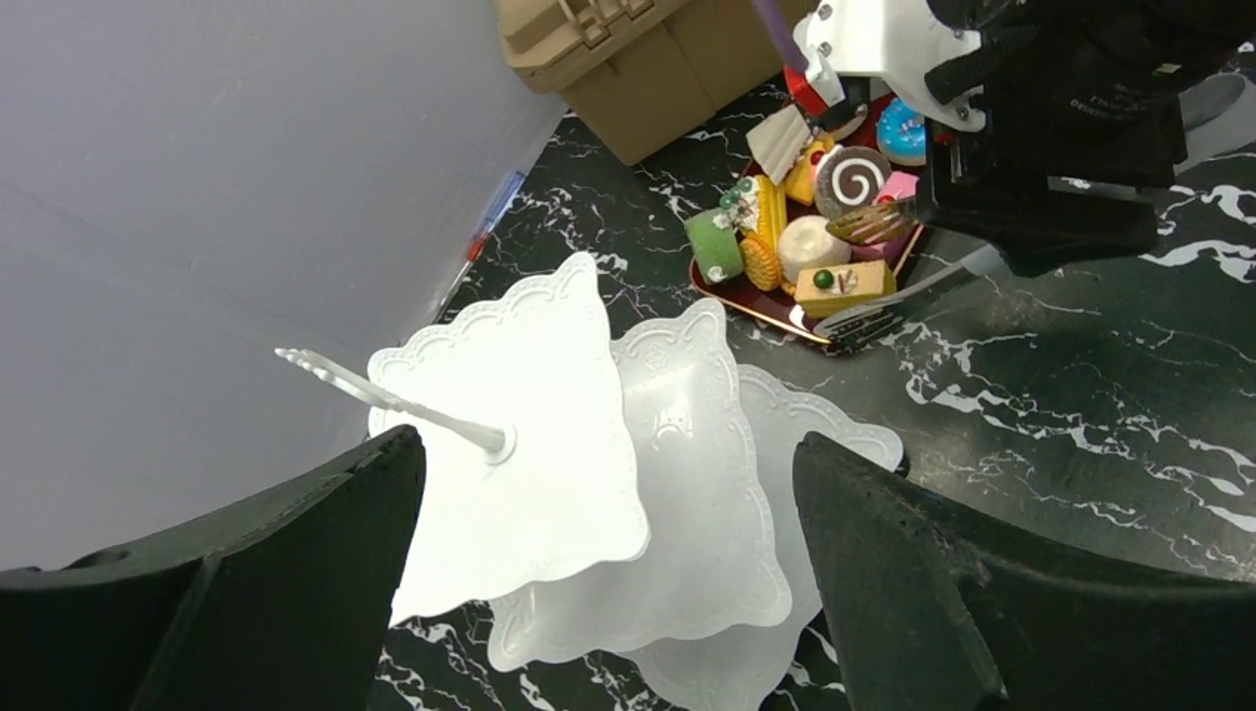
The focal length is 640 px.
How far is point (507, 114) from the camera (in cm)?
73.8
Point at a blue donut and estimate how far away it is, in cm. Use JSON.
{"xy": [901, 126], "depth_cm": 50.3}
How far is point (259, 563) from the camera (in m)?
0.081
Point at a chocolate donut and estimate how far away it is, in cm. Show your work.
Position in the image: (852, 177)
Edges: (817, 192), (889, 161)
Size in pixels = sqrt((889 - 817)^2 + (192 - 161)^2) = 78 px
True size: about 5.9 cm
Depth = focal length * true size / size in pixels = 640 * 5.9 / 78 = 48.4 cm
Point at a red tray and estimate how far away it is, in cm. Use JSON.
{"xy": [765, 304], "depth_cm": 53.9}
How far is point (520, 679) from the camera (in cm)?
54.0
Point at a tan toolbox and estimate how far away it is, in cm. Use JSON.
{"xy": [647, 62], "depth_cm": 55.0}
